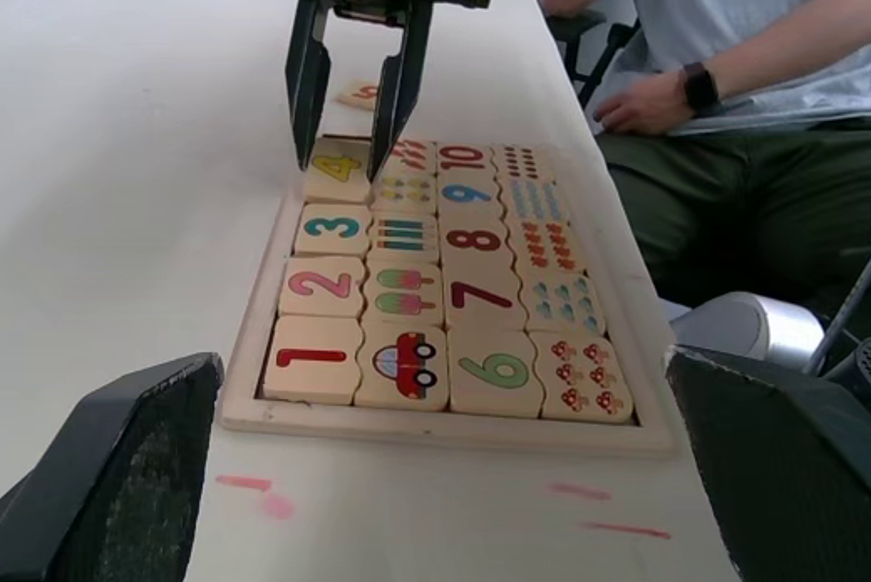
- To set a block down between the tile near column 310, row 366 and the black watch in the image, which side of the tile near column 310, row 366 should it go on, left or right?
- Right
- Suppose the image were accidentally flipped horizontally. Would the tile near column 310, row 366 then show up to the right or left of the black watch?
- Right
- For a time-of-flight sensor at the lens, would the black watch or the tile near column 310, row 366 return its echo later? Answer the tile near column 310, row 366 or the black watch.
- The black watch
- In 'the black watch is ___ the camera than the tile near column 310, row 366', which phrase, closer to or farther from, would make the sentence right?
- Farther from
- Using screen coordinates where y increases downward, is the dy needed to move a cursor from the black watch to the tile near column 310, row 366 positive or negative?
- Positive
